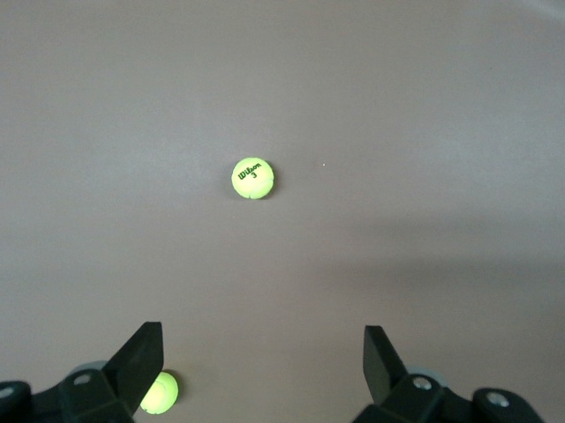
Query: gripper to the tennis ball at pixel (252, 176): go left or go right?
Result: left
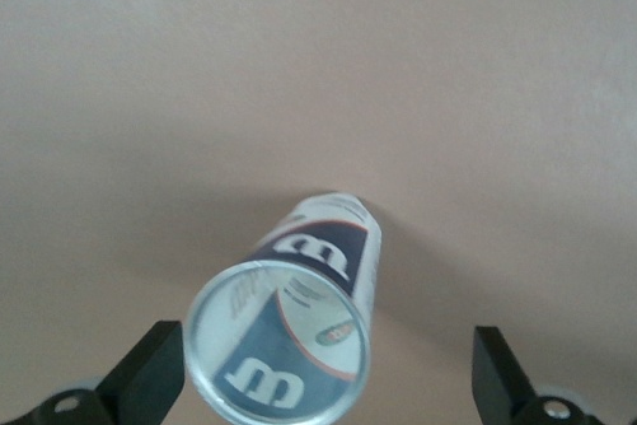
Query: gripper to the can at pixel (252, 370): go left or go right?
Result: left
